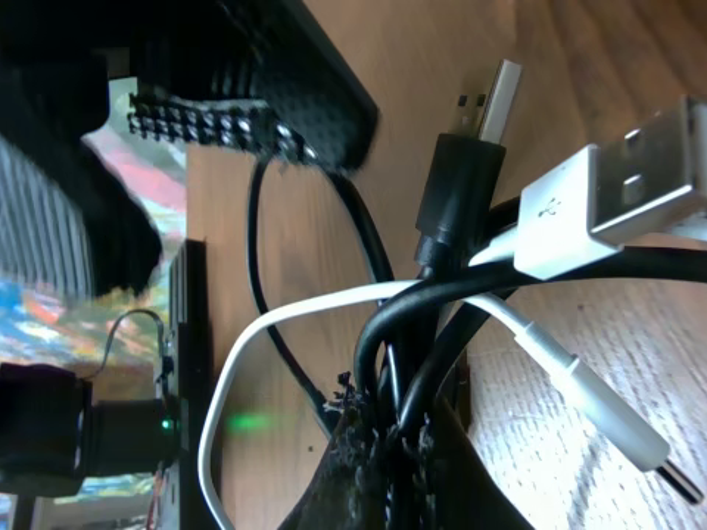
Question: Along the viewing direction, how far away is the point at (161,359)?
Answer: 0.479 m

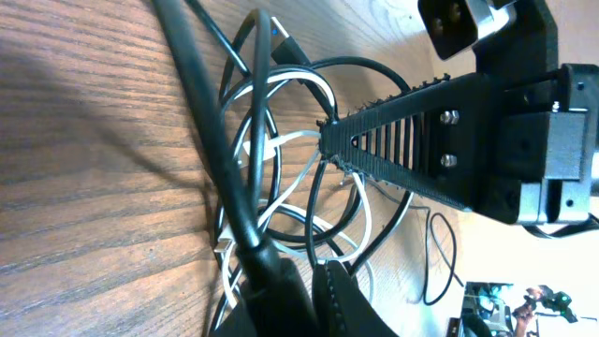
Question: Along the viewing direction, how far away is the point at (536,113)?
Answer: 0.122 m

